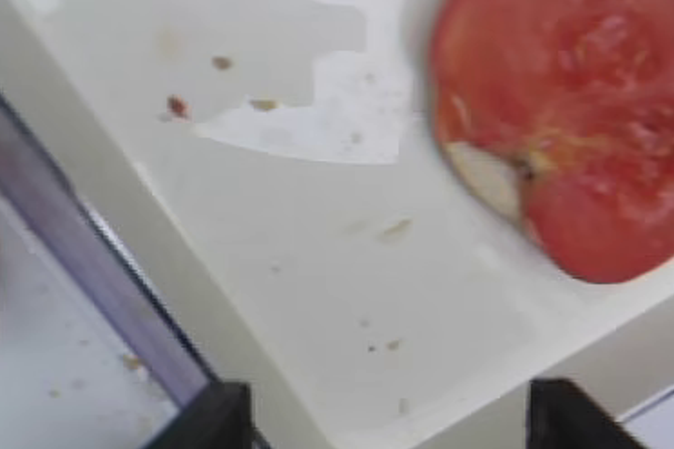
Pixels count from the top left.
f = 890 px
(1) Please find the distance between the tomato slice at x=568, y=75 and the gripper's fingertips.
Solution: approximately 0.115 metres
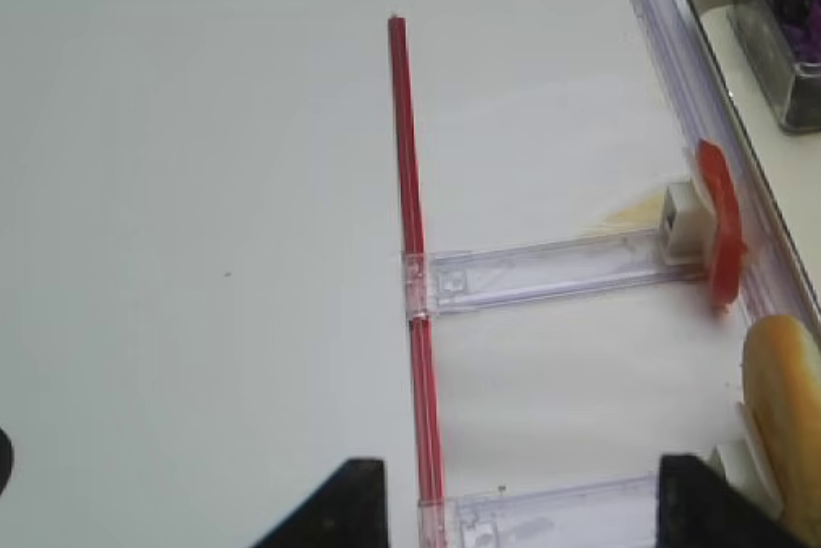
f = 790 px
(2) Please find the distance between the tomato slice at x=729, y=246 and the gripper's fingertips.
Solution: approximately 0.254 metres
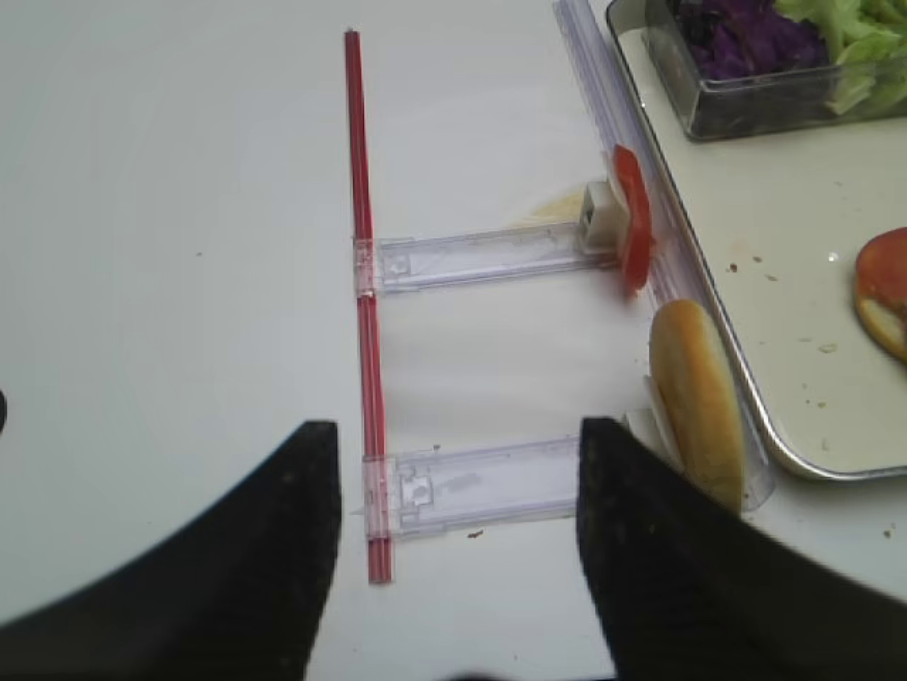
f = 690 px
(3) Please find the distance between the tray at x=782, y=209 and the gripper's fingertips.
Solution: approximately 0.365 metres
